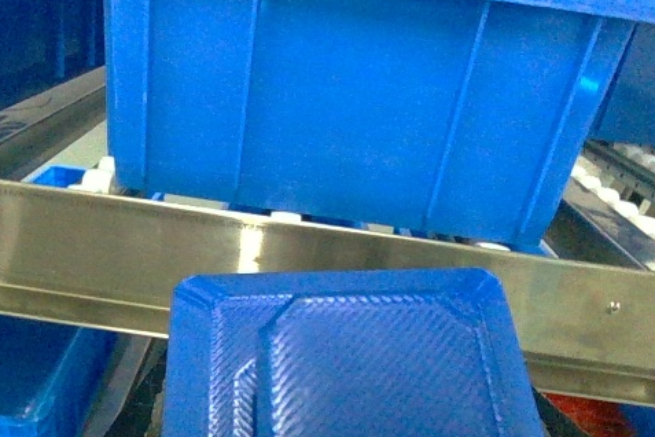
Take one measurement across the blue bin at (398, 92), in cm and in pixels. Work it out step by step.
True size ≈ 31.1 cm
Endpoints: (109, 52), (593, 120)
Size in the image = sqrt((593 - 109)^2 + (120 - 52)^2) = 489 px
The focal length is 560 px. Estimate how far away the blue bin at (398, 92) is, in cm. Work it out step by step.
Depth = focal length * true size / size in the image = 560 * 31.1 / 489 = 35.6 cm
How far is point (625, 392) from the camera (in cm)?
37.1
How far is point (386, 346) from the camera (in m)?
0.067
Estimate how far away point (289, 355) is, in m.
0.066
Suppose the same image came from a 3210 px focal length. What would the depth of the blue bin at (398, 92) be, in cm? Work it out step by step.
Depth = focal length * true size / size in the image = 3210 * 31.1 / 489 = 204.2 cm
